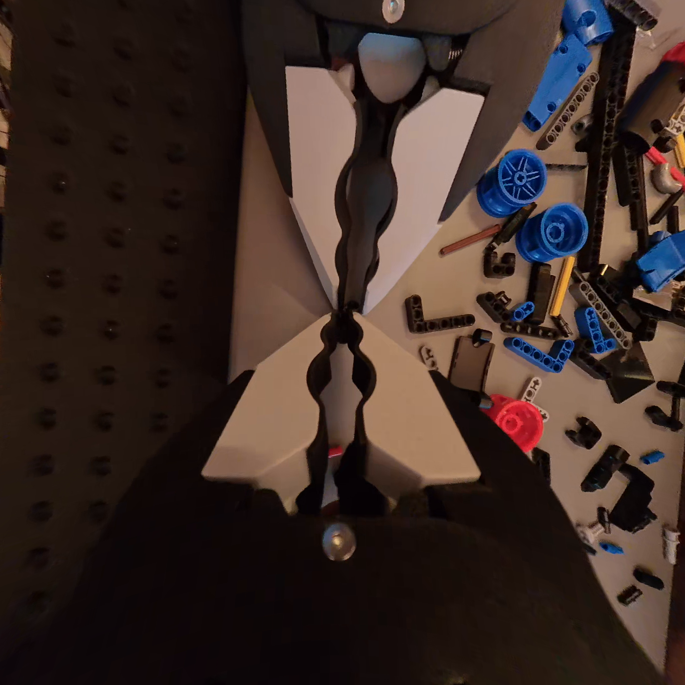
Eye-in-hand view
How far is the surface at (48,98) from me, looking through this camera? 128 millimeters
How far is the surface at (566,21) from me, looking through this camera? 178 millimeters
How far is the surface at (230,347) from me, looking through this camera? 162 millimeters
How far is the surface at (557,247) from me, looking through this camera? 178 millimeters
How far is the surface at (450,377) from me, looking through this camera? 177 millimeters
How far is the surface at (96,315) from me, looking through this camera? 133 millimeters
